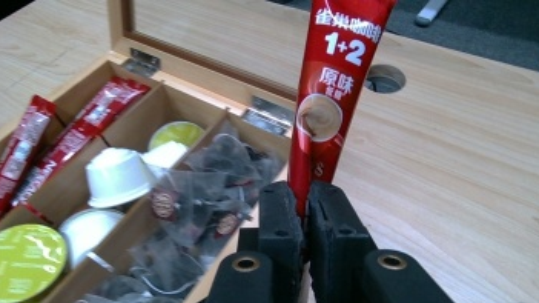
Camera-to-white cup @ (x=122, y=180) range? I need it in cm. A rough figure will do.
24
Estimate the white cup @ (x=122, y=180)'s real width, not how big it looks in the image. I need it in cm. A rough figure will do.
4
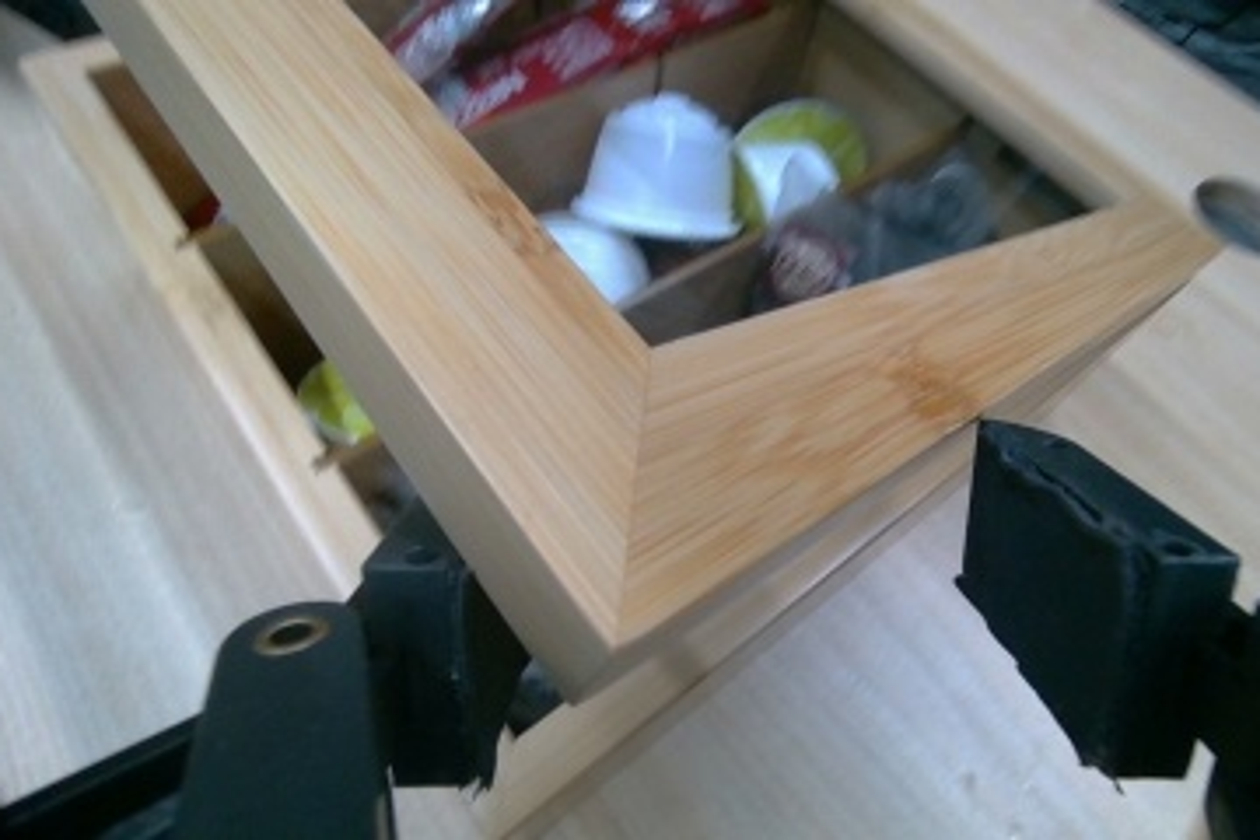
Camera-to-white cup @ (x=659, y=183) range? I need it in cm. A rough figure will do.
21
